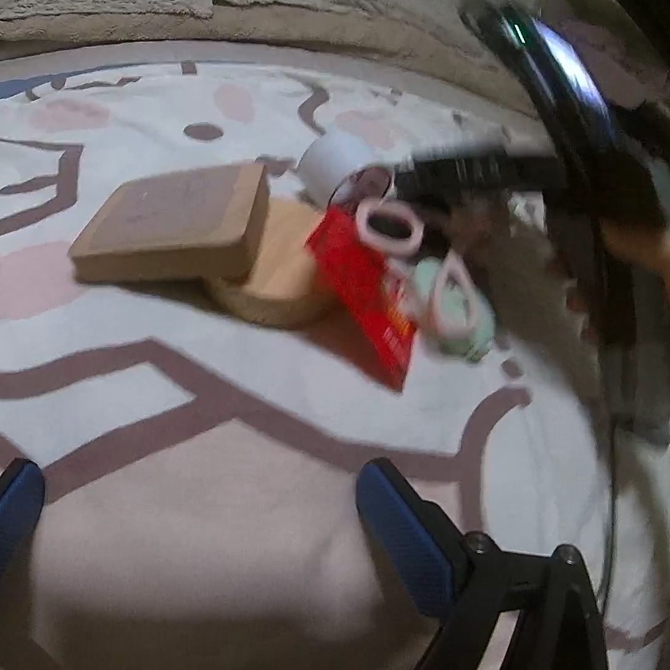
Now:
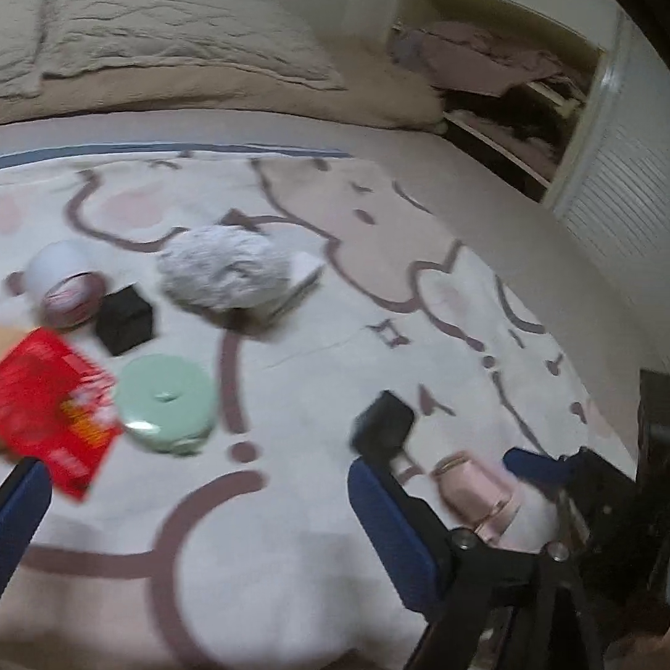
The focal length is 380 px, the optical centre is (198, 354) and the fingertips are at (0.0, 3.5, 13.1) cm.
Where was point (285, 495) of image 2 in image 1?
[537, 414]
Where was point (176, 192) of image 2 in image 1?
[399, 124]
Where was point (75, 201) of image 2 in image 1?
[307, 107]
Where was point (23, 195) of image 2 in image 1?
[248, 90]
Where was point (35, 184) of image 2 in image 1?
[256, 84]
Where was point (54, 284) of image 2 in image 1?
[357, 166]
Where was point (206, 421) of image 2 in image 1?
[492, 331]
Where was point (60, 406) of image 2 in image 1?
[378, 286]
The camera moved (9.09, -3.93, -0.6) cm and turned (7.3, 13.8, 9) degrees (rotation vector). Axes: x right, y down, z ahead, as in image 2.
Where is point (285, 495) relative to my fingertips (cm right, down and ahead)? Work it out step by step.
Same point in image 1: (537, 414)
Lens distortion: too large to triangulate
Depth by eye ≈ 15.7 cm
Right of the camera ≈ 3.9 cm
Down from the camera ≈ 6.2 cm
Offset = (right, down, depth) − fingertips = (3.9, 6.2, 15.7) − (0.0, 3.5, 13.1) = (3.9, 2.7, 2.6) cm
Between the fingers? no
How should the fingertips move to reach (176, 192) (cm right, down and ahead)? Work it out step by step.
Same point in image 1: (399, 124)
Lens distortion: too large to triangulate
Depth by eye ≈ 29.2 cm
Right of the camera ≈ -1.8 cm
Down from the camera ≈ -13.3 cm
Offset = (right, down, depth) − fingertips = (-1.8, -13.3, 29.2) − (0.0, 3.5, 13.1) = (-1.8, -16.8, 16.1) cm
Between the fingers? no
